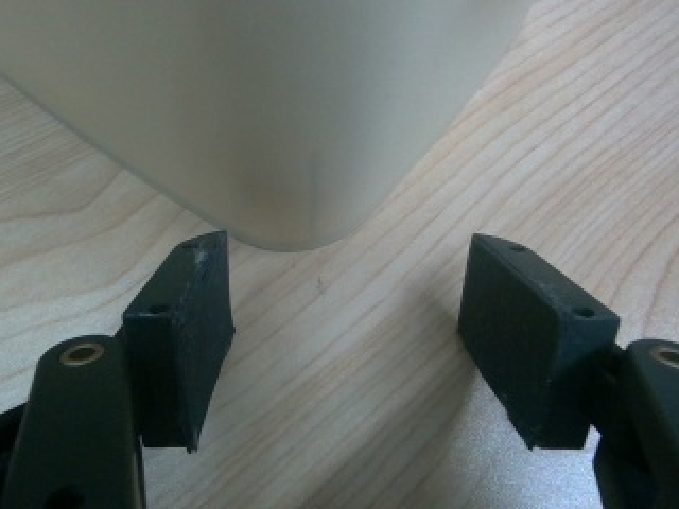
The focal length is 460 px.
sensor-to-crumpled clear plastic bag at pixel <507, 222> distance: not visible
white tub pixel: <262, 109>
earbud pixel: can't see any earbud
